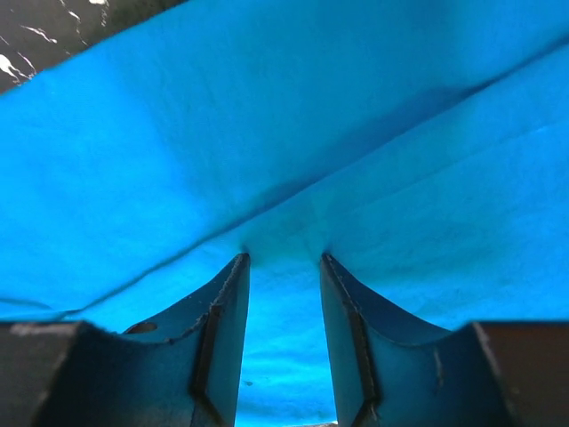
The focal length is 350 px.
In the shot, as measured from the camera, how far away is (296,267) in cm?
15.2

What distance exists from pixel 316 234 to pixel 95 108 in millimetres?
97

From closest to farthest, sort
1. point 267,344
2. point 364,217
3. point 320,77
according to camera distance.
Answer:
point 320,77 → point 364,217 → point 267,344

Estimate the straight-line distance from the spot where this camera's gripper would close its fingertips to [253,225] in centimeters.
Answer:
2.1

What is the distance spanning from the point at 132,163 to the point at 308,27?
0.275 ft

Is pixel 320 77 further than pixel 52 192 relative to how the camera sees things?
No

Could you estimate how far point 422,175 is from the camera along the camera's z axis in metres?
0.122

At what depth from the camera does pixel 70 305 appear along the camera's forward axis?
0.633ft

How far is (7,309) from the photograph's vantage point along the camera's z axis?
200mm

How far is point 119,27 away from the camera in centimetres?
11.9

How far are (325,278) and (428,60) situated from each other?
7.9 cm

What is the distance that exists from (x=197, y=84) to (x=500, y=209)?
114 mm

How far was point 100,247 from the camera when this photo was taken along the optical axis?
164mm

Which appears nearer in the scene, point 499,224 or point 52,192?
point 499,224

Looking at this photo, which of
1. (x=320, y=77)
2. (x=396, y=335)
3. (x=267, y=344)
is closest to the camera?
(x=396, y=335)

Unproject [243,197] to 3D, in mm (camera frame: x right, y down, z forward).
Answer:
(-18, -8, 138)

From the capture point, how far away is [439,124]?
0.113 metres

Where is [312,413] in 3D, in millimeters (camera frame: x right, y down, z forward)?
(15, 117, 206)

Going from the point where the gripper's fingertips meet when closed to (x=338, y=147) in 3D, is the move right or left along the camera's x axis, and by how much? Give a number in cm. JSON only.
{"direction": "right", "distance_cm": 1.9}

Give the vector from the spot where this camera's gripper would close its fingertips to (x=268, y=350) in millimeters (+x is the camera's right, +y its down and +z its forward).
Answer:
(-8, 51, 35)

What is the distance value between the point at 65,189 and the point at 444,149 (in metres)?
0.153

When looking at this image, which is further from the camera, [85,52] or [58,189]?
[58,189]

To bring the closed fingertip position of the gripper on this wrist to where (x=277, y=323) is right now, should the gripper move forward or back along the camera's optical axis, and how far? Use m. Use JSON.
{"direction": "forward", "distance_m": 0.023}

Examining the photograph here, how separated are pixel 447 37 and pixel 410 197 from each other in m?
0.053

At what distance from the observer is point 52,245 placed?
0.169 m

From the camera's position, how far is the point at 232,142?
0.127m

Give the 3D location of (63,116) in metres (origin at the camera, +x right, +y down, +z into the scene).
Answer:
(-0.086, -0.039, 0.133)
